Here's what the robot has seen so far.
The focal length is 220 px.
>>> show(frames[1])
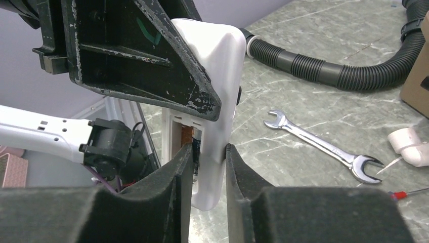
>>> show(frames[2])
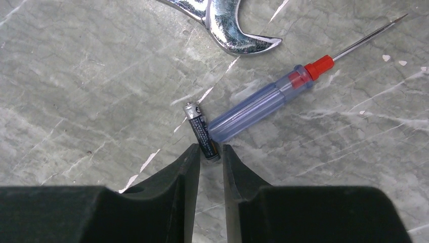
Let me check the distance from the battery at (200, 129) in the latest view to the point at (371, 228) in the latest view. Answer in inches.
Roughly 4.7 inches in a straight line.
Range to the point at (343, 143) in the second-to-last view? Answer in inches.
15.6 inches or so.
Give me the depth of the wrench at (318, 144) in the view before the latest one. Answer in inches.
Approximately 15.9 inches.
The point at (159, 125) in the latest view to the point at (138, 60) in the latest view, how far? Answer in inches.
About 1.8 inches.
